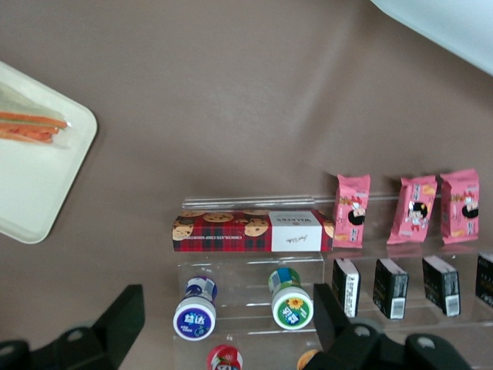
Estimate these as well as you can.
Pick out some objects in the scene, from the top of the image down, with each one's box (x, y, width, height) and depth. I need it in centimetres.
- white tray: [0, 62, 97, 182], 51.6 cm
- wrapped sandwich: [0, 82, 68, 61], 48.5 cm
- pink snack packet: [441, 169, 38, 75], 48.7 cm
- pink snack packet: [332, 175, 39, 73], 48.0 cm
- pink snack packet: [387, 176, 51, 68], 48.5 cm
- red plaid cookie box: [172, 210, 162, 42], 42.9 cm
- small black box: [422, 256, 39, 61], 42.7 cm
- small black box: [373, 258, 36, 61], 42.4 cm
- small black box: [332, 259, 29, 59], 41.7 cm
- green sunflower lid bottle: [268, 267, 46, 63], 39.1 cm

